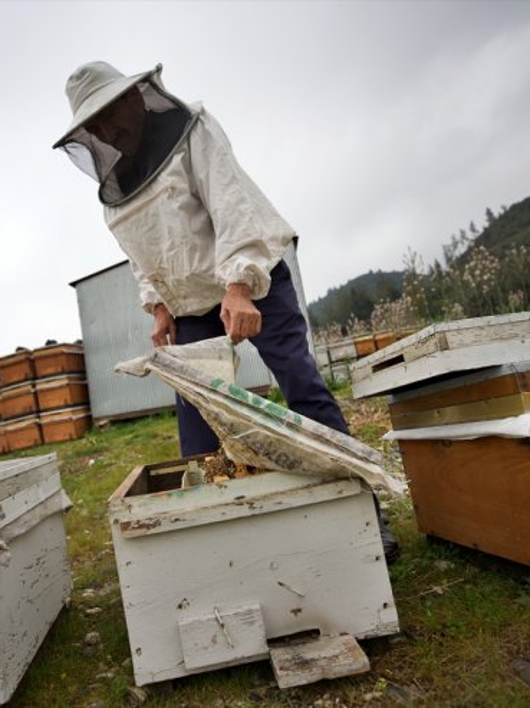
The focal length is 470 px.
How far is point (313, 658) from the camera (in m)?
1.292
